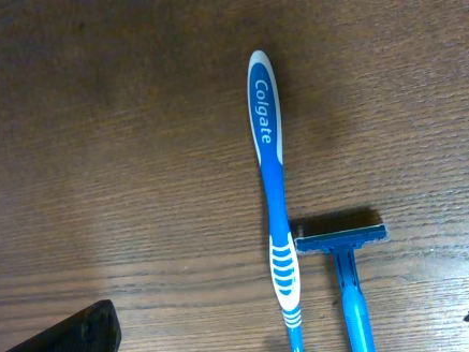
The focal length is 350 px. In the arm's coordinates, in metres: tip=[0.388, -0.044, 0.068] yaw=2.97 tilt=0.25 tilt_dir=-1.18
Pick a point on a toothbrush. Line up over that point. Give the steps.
Toothbrush: at (279, 245)
Where the gripper would land: (304, 237)
Error right in the image ~ -0.010 m
Error up in the image ~ -0.004 m
Image right, in the arm's axes = (cos(yaw), sin(yaw)) = (cos(2.97), sin(2.97)) = (-0.985, 0.171)
Image up, in the arm's axes = (-sin(yaw), cos(yaw)) = (-0.171, -0.985)
Move = error right * image right + error up * image up = -0.010 * (-0.985, 0.171) + (-0.004) * (-0.171, -0.985) = (0.011, 0.002) m
Goal = tip + move = (0.388, -0.044) + (0.011, 0.002) = (0.399, -0.042) m
Distance to move = sqrt(0.011**2 + 0.002**2) = 0.011 m
Lined up before the move (within 0.02 m)? 0.011 < 0.02, so yes
